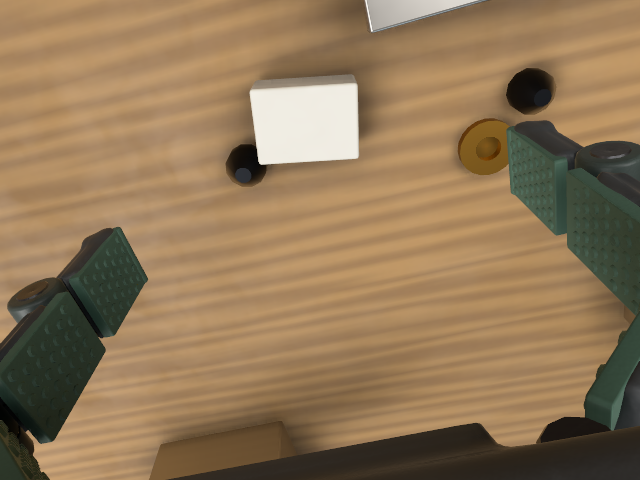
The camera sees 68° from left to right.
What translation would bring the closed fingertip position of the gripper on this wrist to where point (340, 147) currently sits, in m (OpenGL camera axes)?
(0.014, 0.043, -0.106)

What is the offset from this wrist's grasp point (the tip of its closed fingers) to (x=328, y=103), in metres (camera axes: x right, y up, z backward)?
(0.007, 0.065, -0.093)

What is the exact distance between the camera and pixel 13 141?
0.300 metres

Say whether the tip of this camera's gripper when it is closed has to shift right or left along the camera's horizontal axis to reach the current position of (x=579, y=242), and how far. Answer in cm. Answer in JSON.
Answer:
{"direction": "right", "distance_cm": 7.1}

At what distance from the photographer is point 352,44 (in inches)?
10.80

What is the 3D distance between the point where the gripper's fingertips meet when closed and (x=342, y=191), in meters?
0.152

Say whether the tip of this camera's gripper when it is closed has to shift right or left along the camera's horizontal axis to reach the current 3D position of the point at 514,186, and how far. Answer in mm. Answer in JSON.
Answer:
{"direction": "right", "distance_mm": 70}

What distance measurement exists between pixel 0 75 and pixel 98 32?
0.221 ft

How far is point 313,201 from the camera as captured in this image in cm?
32.3

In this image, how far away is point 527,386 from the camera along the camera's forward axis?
0.412 meters

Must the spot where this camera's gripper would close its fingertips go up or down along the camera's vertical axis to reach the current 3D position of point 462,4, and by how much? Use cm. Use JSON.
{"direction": "up", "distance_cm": 10.2}

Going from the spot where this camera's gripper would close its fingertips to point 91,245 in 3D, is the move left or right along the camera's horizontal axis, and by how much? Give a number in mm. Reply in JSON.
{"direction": "left", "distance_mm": 75}

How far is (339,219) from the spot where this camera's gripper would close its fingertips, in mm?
161

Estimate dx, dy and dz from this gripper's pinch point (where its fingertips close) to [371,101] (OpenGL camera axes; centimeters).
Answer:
(3.4, 7.4, -12.0)

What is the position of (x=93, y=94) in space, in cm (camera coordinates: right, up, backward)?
(-13.7, 8.8, -28.6)

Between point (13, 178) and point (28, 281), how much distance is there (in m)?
0.083

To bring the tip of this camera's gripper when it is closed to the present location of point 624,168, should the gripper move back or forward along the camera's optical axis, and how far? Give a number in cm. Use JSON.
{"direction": "back", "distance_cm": 5.4}

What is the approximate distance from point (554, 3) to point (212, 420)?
409 mm

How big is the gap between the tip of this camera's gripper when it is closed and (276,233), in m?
0.167

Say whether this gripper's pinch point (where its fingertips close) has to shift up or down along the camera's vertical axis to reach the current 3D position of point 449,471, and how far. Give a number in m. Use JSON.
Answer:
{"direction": "down", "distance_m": 0.033}
